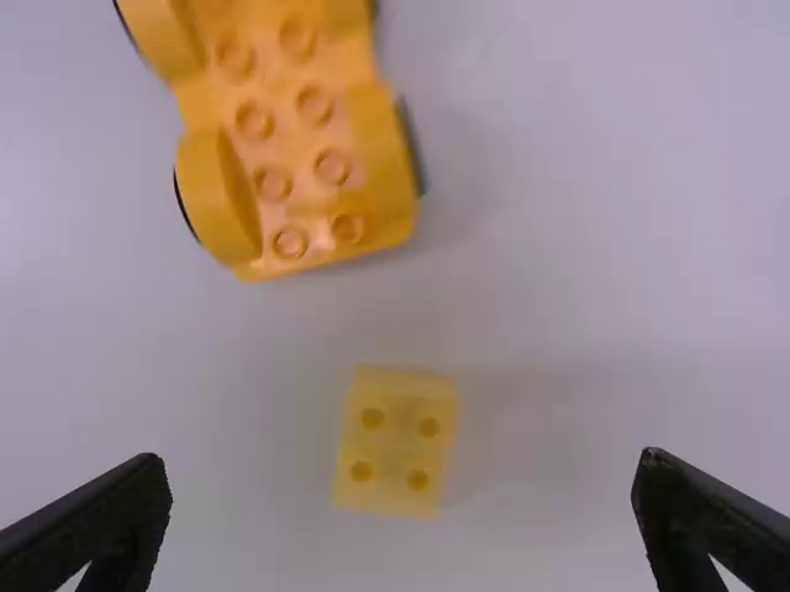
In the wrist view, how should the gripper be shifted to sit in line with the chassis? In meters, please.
left: 0.030 and up: 0.051
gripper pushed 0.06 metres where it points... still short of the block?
No
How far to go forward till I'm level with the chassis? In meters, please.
0.057
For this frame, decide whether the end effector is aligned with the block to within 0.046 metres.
Yes
